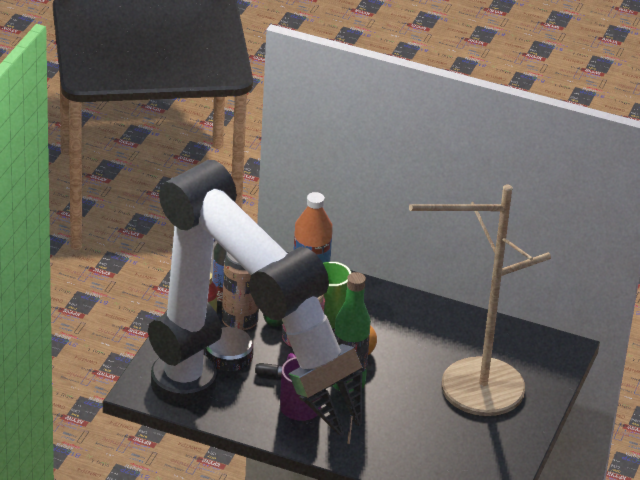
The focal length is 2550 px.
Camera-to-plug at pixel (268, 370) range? 4.39 m
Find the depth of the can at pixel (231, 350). 4.40 m
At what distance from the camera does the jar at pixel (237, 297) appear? 4.44 m
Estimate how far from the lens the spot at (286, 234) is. 4.94 m
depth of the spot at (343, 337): 4.31 m
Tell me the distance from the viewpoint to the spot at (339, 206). 4.85 m
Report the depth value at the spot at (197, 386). 4.32 m
